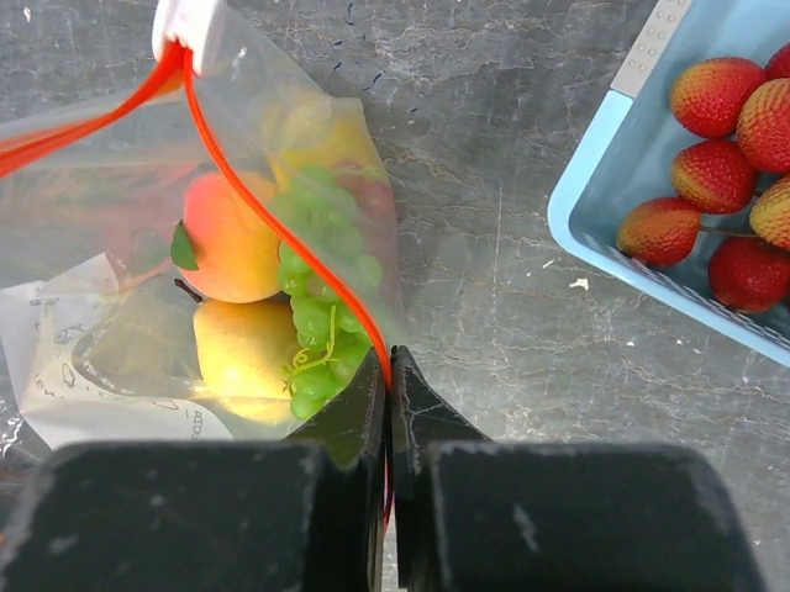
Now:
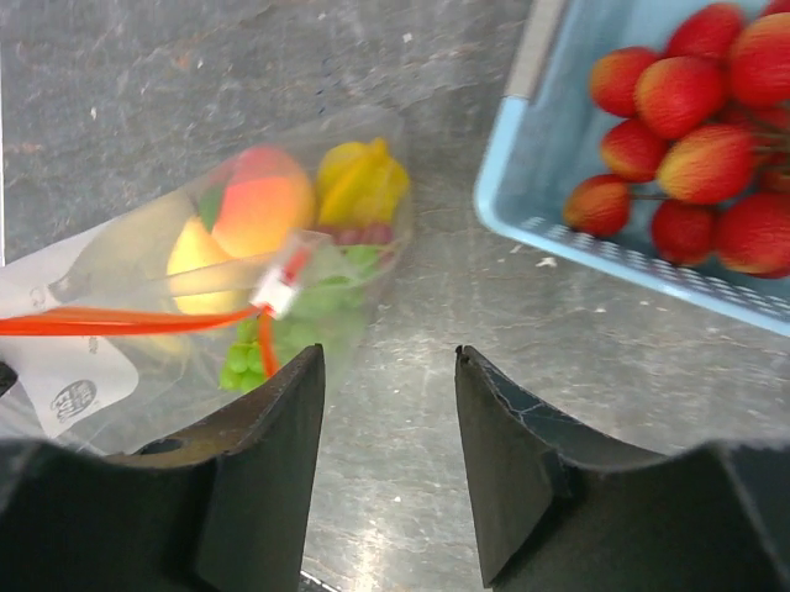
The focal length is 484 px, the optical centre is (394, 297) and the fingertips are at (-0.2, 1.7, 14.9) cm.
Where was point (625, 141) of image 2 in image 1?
[710, 164]
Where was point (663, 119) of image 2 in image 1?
[771, 148]
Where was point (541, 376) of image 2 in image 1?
[552, 406]
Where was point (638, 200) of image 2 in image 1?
[698, 231]
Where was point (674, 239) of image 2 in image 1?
[743, 282]
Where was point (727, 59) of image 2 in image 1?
out of view
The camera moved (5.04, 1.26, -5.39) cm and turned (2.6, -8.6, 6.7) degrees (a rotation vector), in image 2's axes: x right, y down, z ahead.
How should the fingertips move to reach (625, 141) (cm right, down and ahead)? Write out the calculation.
In image 1: (710, 164)
Lens distortion: small
Corrected for the turn = (710, 164) rotated by (-2.6, 8.6, -6.7) degrees = (801, 129)
Parallax in x = 801 − 625 = 176 px
Pixels from centre = 801 − 394 = 407 px
Depth = (focal length × move right − pixels from centre × move ahead) / parallax = (484 × 5.04 − 407 × (-5.39)) / 176 = (2439.36 − (-2193.73)) / 176 = 4633.09 / 176 = 26.3 cm
Right of the camera ≈ 12.7 cm
Down from the camera ≈ -8.6 cm
Offset = (right, down, depth) − fingertips = (12.7, -8.6, 26.3) − (-0.2, 1.7, 14.9) = (12.9, -10.3, 11.4) cm
Would closing now pinch that exact spot? no
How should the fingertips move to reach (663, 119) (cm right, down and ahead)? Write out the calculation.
In image 1: (771, 148)
Lens distortion: small
Corrected for the turn = (771, 148) rotated by (-2.6, 8.6, -6.7) degrees = (874, 100)
Parallax in x = 874 − 663 = 211 px
Pixels from centre = 874 − 394 = 480 px
Depth = (focal length × move right − pixels from centre × move ahead) / parallax = (484 × 5.04 − 480 × (-5.39)) / 211 = (2439.36 − (-2587.2)) / 211 = 5026.56 / 211 = 23.8 cm
Right of the camera ≈ 13.4 cm
Down from the camera ≈ -8.9 cm
Offset = (right, down, depth) − fingertips = (13.4, -8.9, 23.8) − (-0.2, 1.7, 14.9) = (13.6, -10.6, 8.9) cm
Would closing now pinch that exact spot? no
